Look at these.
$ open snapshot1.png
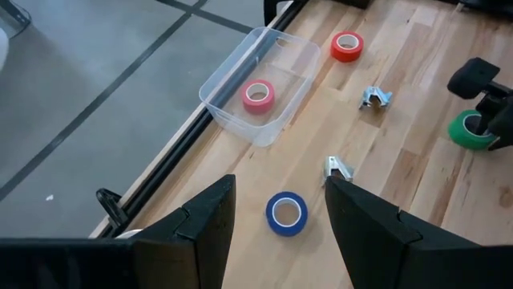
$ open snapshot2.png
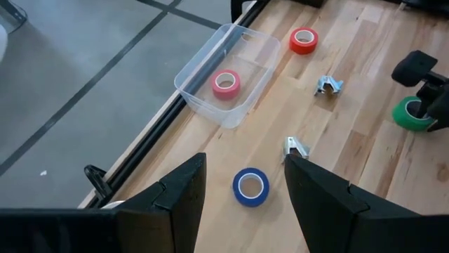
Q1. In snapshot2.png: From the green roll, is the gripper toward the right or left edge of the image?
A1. Left

